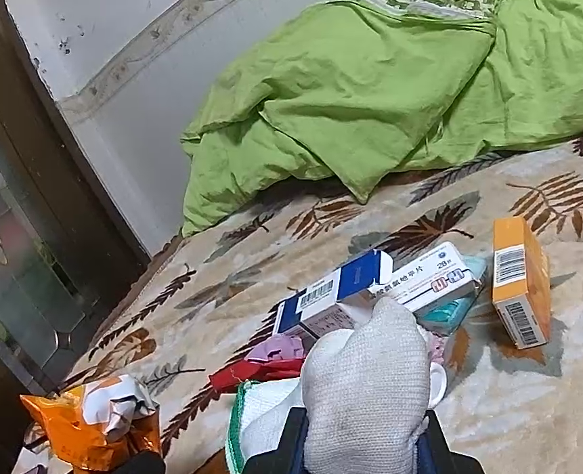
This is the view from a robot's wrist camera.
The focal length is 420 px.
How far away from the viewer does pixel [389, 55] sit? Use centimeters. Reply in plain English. Pixel [389, 55] sits about 58.6 cm away.
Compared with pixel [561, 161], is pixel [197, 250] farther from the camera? Yes.
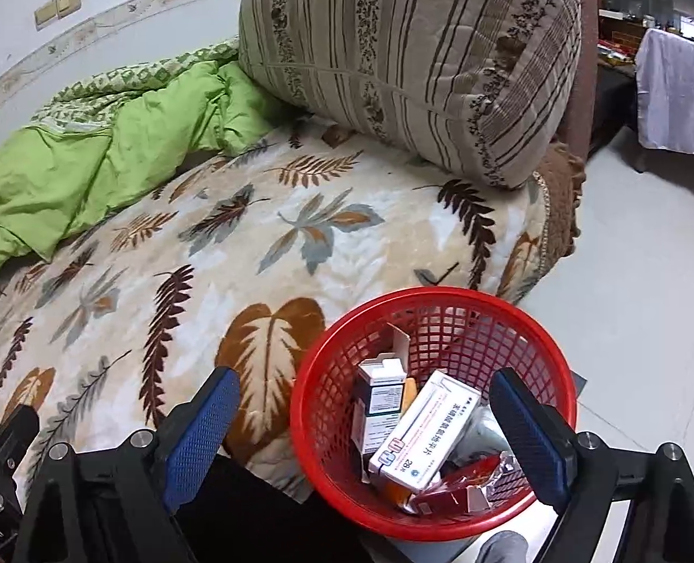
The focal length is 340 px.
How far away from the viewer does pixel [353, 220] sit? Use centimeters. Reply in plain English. Pixel [353, 220] sits about 40.1 cm away.
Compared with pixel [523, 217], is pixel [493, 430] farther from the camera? No.
